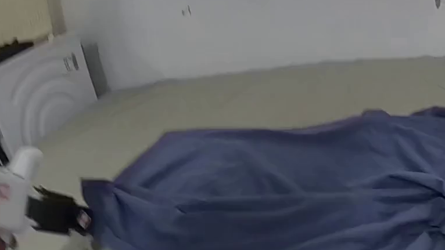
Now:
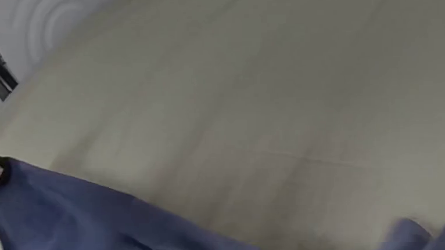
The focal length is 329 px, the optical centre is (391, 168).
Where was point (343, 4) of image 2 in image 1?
[319, 93]
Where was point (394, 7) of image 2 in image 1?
[356, 92]
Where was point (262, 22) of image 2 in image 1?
[261, 106]
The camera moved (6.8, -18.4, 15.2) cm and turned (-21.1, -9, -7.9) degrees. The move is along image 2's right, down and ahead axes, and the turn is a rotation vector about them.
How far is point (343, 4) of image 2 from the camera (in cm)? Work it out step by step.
In image 1: (319, 93)
Lens distortion: too large to triangulate
Depth by eye ≈ 51.4 cm
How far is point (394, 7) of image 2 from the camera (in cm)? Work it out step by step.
In image 1: (356, 92)
Lens distortion: too large to triangulate
Depth by eye ≈ 49.2 cm
